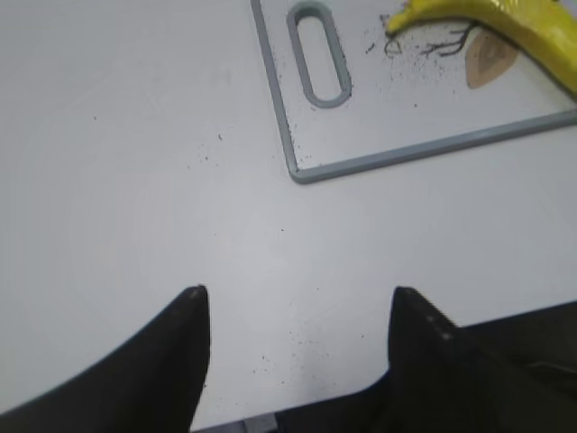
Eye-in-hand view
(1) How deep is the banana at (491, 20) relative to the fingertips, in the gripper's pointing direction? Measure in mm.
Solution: 298
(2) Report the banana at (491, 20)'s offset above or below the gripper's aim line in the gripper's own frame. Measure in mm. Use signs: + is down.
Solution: -85
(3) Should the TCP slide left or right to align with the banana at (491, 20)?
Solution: right
